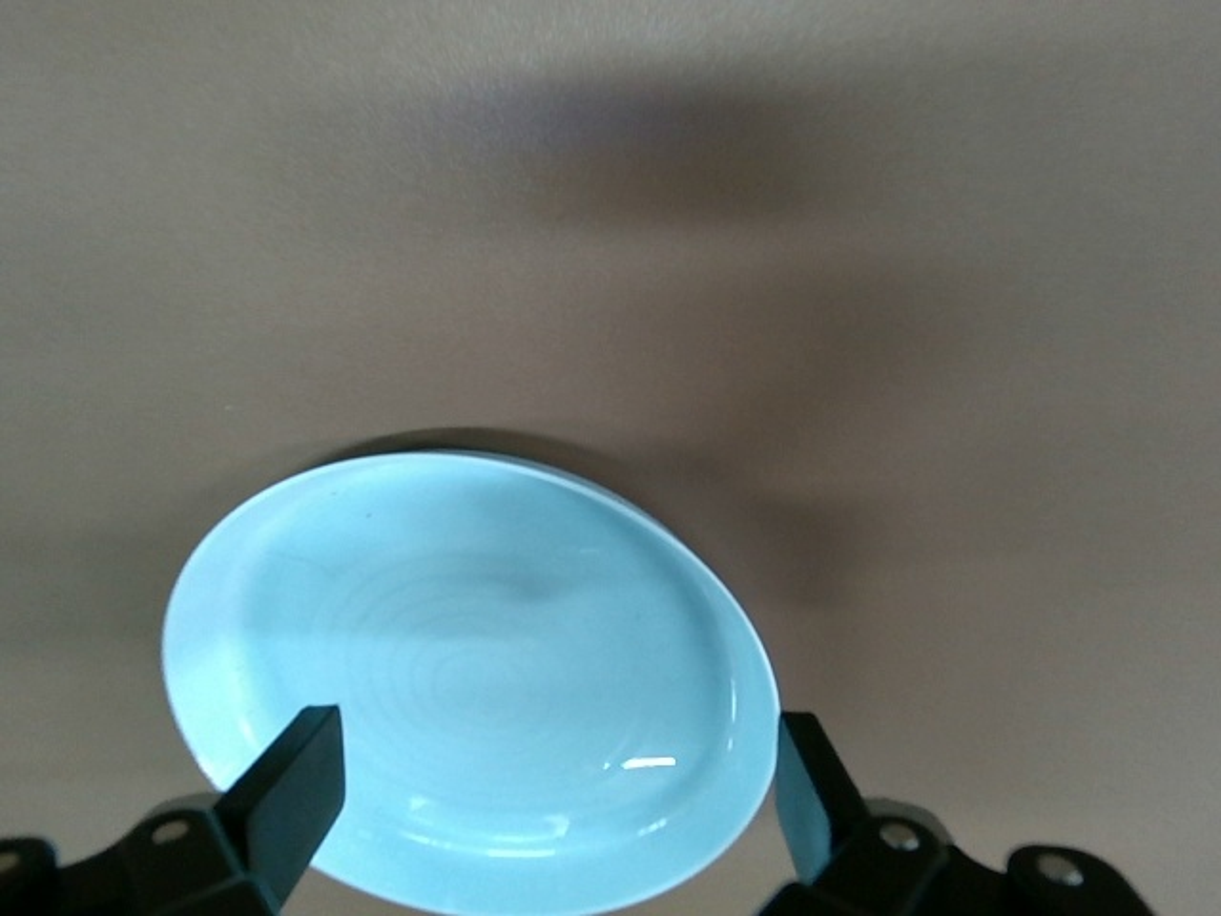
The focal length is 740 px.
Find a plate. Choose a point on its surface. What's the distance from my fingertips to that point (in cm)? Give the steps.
Where the fingertips would meet: pixel (566, 729), depth ≈ 16.4 cm
Plate: pixel (554, 687), depth ≈ 23.5 cm
Forward = object depth − fingertip depth = 23.5 − 16.4 = 7.1 cm
Right of the fingertips ≈ -0.9 cm
Down from the fingertips ≈ 1.3 cm
Straight-line distance = √(forward² + right² + down²) = √(7.1² + (-0.9)² + 1.3²) = 7.3 cm
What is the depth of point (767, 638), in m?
0.226
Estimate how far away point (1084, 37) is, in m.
0.151
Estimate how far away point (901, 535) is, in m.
0.206
